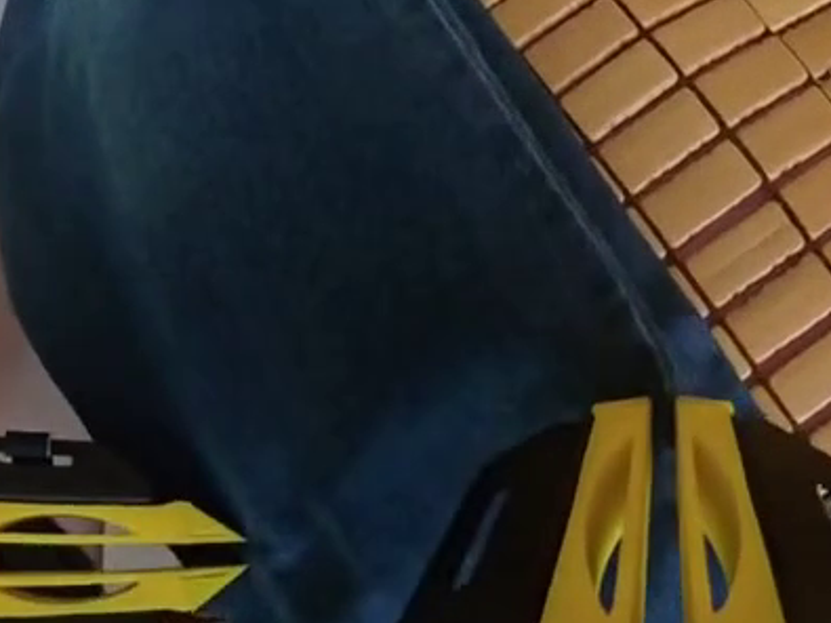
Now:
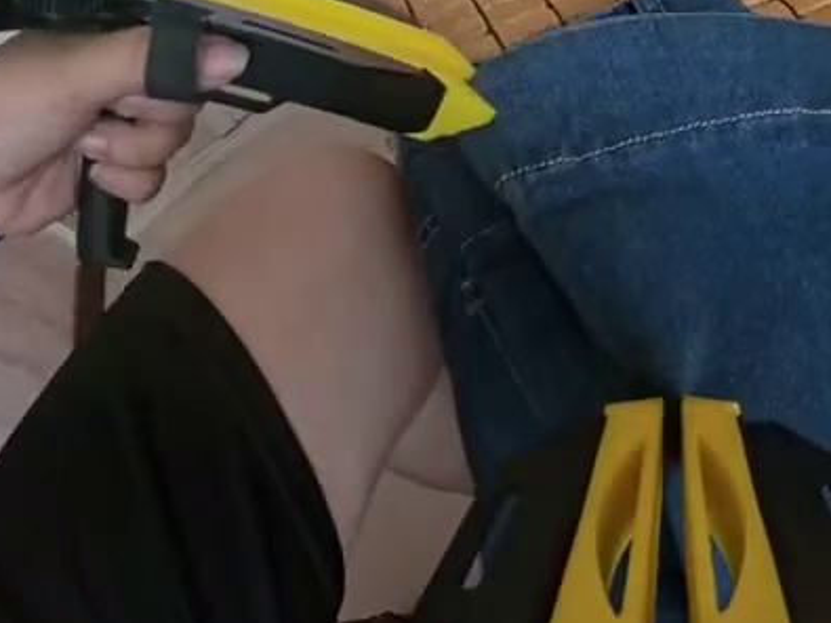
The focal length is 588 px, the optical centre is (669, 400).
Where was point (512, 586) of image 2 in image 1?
on the gripper
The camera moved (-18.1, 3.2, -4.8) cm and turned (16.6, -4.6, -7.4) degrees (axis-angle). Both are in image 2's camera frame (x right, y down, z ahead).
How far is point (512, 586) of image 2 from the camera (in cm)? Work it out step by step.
Same point in image 1: it moves with the camera, so can't triangulate
Estimated depth: about 7.8 cm
